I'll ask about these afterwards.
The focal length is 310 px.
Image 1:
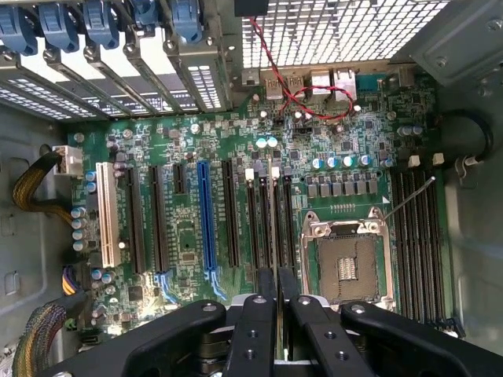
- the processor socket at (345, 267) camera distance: 26.5 cm
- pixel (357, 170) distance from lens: 26.7 cm
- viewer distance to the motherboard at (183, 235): 26.7 cm
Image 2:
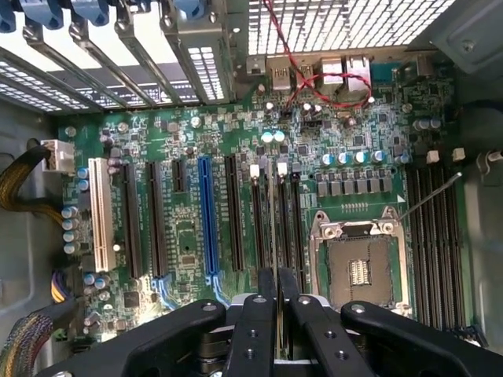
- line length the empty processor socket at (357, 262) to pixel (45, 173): 25.3 cm
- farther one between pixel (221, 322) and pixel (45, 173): pixel (45, 173)
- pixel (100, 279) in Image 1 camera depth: 26.1 cm
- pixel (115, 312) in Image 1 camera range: 26.5 cm
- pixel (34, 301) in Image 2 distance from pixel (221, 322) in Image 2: 18.8 cm
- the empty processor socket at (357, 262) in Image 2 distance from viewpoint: 24.6 cm
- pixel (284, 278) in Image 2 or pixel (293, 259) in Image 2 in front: pixel (284, 278) in Image 2
